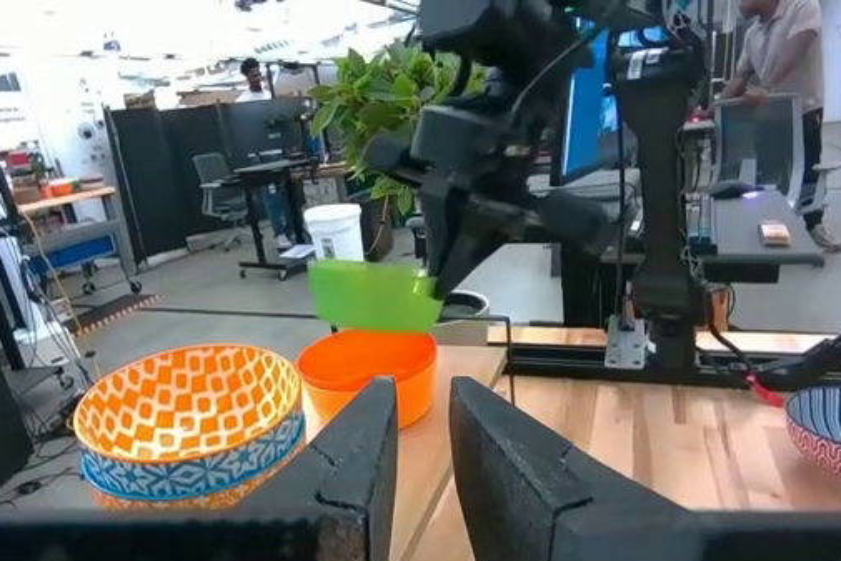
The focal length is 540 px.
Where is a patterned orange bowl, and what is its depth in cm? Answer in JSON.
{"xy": [190, 417], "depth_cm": 34.1}
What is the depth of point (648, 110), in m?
0.565
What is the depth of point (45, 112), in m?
4.679
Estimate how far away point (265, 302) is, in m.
4.044
